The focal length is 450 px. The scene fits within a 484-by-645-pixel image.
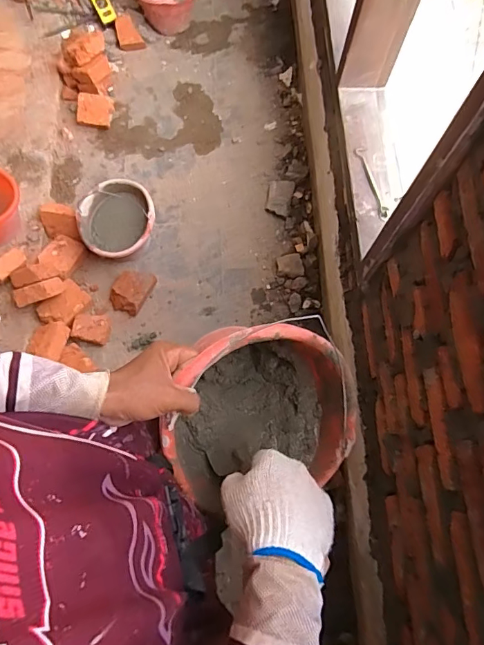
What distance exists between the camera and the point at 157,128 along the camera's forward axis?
1.799 metres

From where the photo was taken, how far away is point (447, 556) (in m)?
0.705

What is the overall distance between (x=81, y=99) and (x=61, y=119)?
112 millimetres

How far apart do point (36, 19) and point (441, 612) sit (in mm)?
2476

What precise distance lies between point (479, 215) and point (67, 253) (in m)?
1.313

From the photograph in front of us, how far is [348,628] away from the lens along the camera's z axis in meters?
1.251

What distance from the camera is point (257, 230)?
1.617m

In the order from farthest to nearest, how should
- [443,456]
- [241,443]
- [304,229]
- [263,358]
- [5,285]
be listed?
[304,229]
[5,285]
[443,456]
[263,358]
[241,443]

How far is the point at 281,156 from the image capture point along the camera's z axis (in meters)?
1.735

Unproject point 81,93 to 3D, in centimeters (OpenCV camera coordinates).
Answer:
(-62.9, -90.1, 175.8)

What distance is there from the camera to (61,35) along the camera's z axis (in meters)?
1.898

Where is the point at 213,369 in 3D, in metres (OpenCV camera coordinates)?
(-0.038, 0.063, 0.607)

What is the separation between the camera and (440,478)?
716mm

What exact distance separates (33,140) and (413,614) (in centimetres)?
185.4

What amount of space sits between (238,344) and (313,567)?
0.221m

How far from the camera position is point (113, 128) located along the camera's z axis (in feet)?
5.840

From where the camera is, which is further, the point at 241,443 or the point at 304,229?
the point at 304,229

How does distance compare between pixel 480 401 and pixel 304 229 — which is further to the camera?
pixel 304 229

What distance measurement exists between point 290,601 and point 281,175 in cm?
156.8

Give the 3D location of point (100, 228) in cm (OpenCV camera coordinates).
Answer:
(-45.4, -30.1, 143.6)

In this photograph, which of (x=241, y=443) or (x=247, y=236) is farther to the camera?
(x=247, y=236)

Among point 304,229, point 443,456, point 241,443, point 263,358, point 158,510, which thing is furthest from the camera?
point 304,229

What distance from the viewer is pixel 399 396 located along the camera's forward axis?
90.2 centimetres
